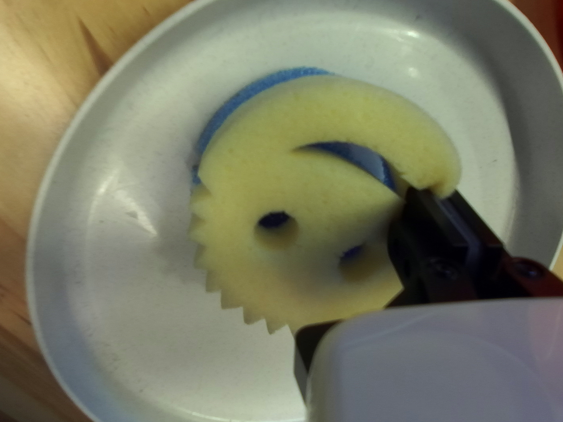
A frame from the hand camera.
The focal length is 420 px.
[request] I'm trying to tell which is farther from the camera, the white plate @ (99, 313) or the spot at (275, 127).
[reply] the white plate @ (99, 313)
[request] how far away is the white plate @ (99, 313) from the spot at (275, 127)
Report lengths in inches. Roughly is fine. Say it as you would aloud.
[reply] five inches
[request] Measure the spot at (404, 129) to the spot at (498, 365), straight line. Report lengths in inches. Roughly is fine. Say it as you would aloud.
[reply] three inches
[request] How far away from the viewer does the spot at (264, 217) sit? Report lengths in inches. Roughly is fine. Say it as you would aloud.
[reply] six inches
[request] The spot at (264, 217) from the spot at (152, 53), distance? Report lengths in inches. Roughly is fine. Say it as you would aloud.
[reply] three inches
[request] Tell me which of the spot at (552, 305) and the spot at (404, 129) sits nearer to the lens.
[reply] the spot at (552, 305)
[request] What's the distance from my viewpoint to the spot at (152, 53)? Report lengths in inches. Roughly is fine. Say it as you would aloud.
[reply] five inches
[request] farther from camera: the spot at (282, 249) than the spot at (498, 365)? Yes or no?
[reply] yes
